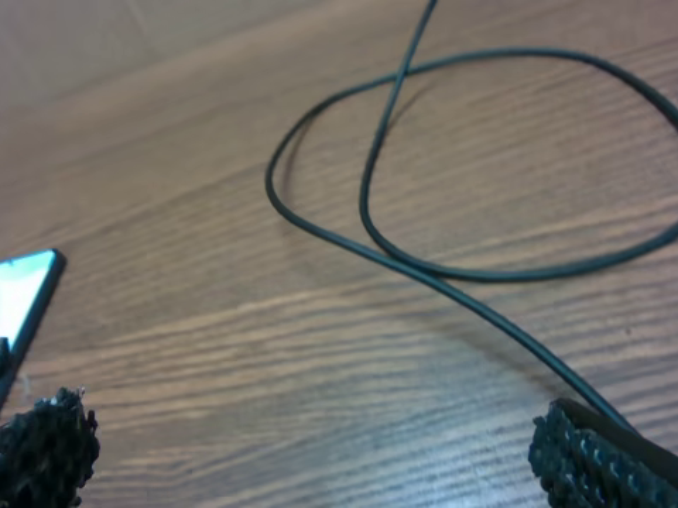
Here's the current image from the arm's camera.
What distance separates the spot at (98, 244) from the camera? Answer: approximately 0.302m
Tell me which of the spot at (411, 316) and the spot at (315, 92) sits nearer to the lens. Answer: the spot at (411, 316)
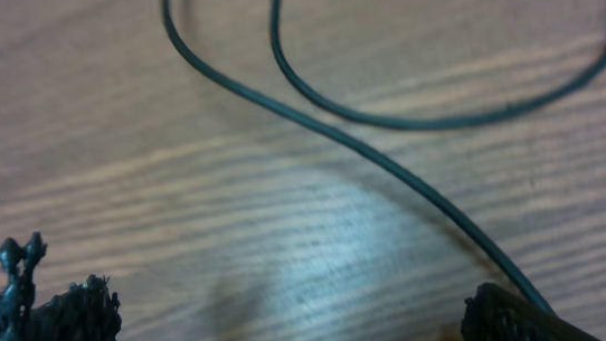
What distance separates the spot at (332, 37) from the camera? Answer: approximately 0.183m
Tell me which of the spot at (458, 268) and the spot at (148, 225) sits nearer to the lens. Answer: the spot at (458, 268)
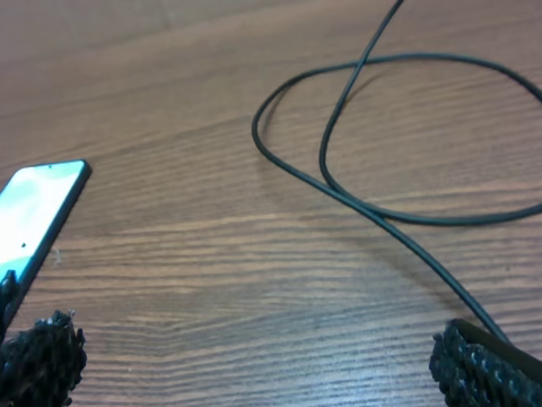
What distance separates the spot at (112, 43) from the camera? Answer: approximately 0.529m
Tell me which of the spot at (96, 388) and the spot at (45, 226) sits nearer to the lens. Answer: the spot at (96, 388)
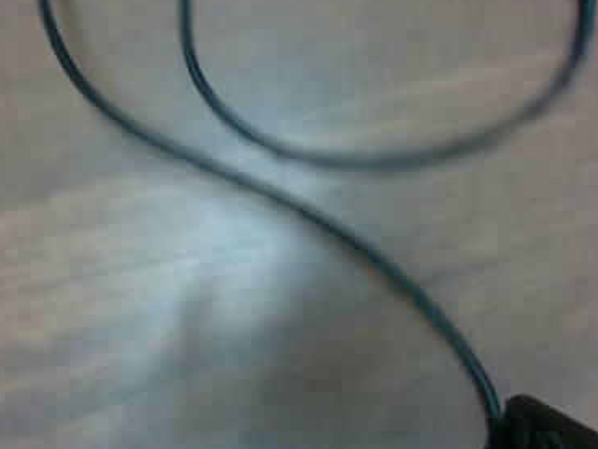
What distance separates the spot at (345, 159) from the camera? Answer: approximately 0.214m
